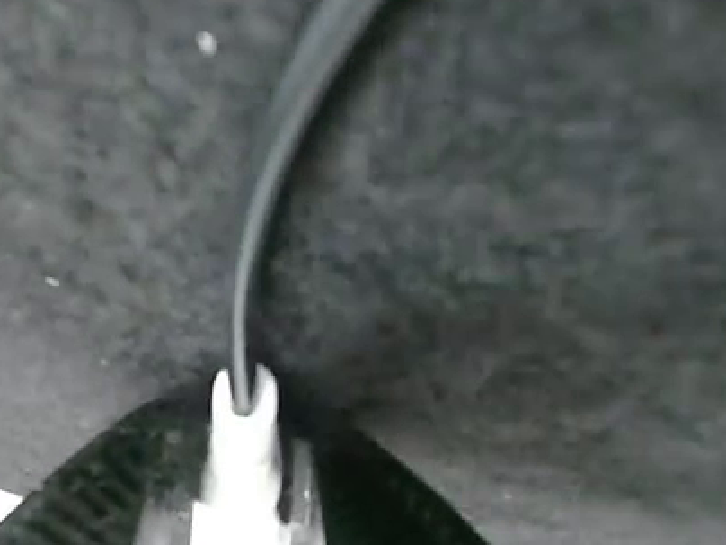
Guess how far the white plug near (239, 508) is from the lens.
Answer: About 12.3 centimetres.
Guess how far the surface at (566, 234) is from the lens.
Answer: About 7.0 centimetres.
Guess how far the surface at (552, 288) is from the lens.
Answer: About 7.7 centimetres.
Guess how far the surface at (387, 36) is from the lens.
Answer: About 5.8 centimetres.
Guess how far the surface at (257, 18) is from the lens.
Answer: About 6.0 centimetres.
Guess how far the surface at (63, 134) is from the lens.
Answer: About 7.8 centimetres.
